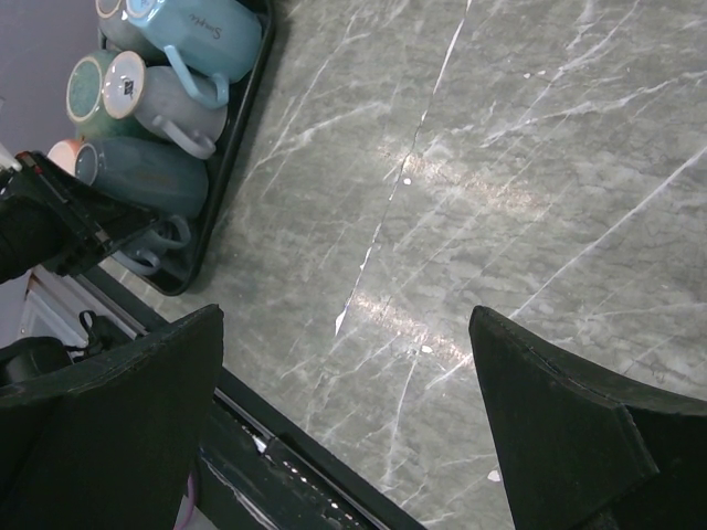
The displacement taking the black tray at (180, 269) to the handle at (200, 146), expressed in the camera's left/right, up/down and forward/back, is 4.4 centimeters right, 13.0 centimeters up and 5.7 centimeters back.
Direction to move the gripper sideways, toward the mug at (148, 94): left.
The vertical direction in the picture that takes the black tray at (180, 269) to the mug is up.
